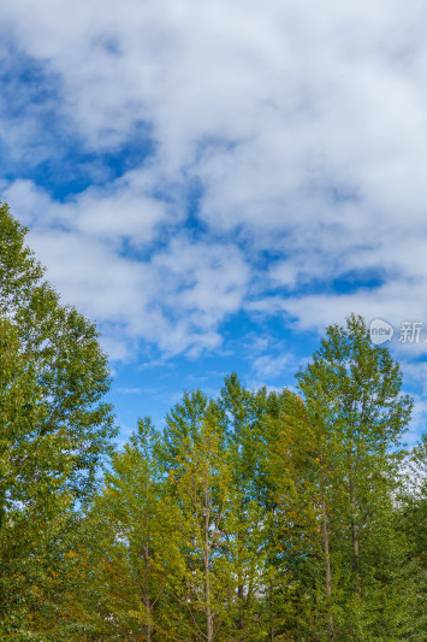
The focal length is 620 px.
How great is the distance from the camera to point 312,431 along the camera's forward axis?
28.2 metres

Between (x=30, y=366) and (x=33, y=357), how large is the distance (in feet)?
11.8

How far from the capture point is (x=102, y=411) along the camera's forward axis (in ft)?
85.5

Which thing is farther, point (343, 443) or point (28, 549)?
point (343, 443)

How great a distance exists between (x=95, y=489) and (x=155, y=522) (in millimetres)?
6559

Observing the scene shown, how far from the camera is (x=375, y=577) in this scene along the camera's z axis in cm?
2955

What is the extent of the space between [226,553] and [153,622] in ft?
18.2

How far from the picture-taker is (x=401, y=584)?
2845 centimetres

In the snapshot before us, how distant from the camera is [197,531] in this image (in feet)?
88.2

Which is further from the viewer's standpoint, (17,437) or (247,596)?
(247,596)

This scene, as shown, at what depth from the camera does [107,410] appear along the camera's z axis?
26202 mm

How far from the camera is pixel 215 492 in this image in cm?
2814

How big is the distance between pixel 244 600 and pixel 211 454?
7270 mm

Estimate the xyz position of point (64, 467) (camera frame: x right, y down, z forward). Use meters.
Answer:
(-4.50, 4.46, 18.95)

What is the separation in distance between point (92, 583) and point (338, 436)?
13030 millimetres

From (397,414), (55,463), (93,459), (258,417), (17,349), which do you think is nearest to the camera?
(55,463)

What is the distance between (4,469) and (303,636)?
2193 cm

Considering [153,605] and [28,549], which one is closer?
[28,549]

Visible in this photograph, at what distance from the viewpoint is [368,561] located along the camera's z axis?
2936cm

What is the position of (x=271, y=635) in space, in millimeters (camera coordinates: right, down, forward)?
(2956, 16089, 31484)

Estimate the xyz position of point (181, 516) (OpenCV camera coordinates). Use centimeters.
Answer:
(-141, 857, 2723)

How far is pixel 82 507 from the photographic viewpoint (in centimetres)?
2536

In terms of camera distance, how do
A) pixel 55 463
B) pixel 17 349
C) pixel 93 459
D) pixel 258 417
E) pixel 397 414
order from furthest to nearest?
pixel 258 417 → pixel 397 414 → pixel 93 459 → pixel 17 349 → pixel 55 463
